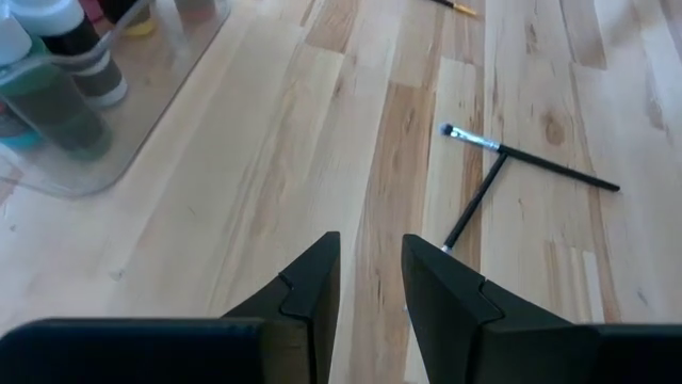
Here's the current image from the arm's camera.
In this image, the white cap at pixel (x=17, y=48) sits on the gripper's left.
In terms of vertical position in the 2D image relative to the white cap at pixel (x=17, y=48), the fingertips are further down.
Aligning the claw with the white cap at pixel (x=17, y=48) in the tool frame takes 17 cm left and 7 cm up.
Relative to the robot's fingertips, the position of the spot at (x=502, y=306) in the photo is lower.
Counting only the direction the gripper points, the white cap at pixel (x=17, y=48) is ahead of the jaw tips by 8 cm.
